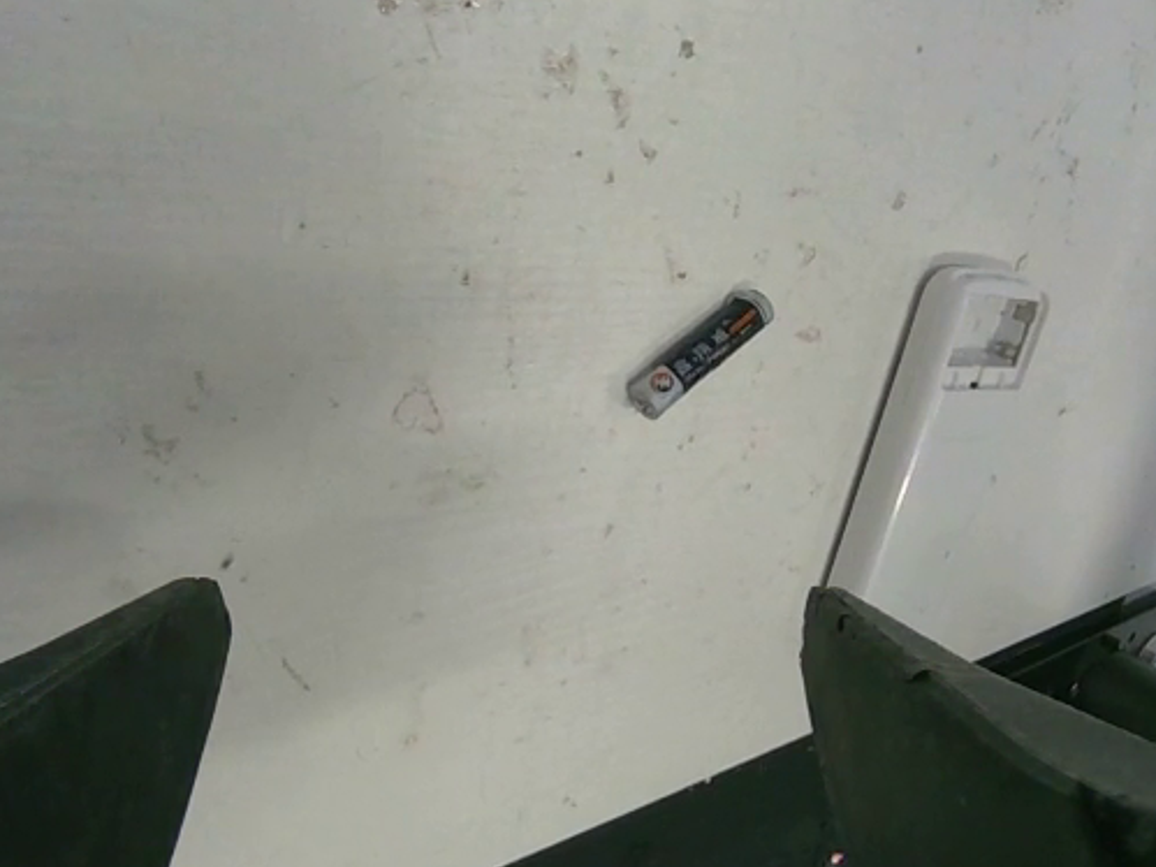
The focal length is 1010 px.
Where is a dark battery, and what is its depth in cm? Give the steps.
Position in the image: (712, 341)
Opposite edges: (635, 407), (764, 296)
Size in the image = sqrt((764 - 635)**2 + (407 - 296)**2) = 170 px
Actual size ~ 4.4 cm
Distance = focal length * actual size / size in the image = 1010 * 4.4 / 170 = 26.1 cm
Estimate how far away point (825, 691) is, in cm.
13.6
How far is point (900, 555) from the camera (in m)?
0.356
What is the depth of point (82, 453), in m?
0.170
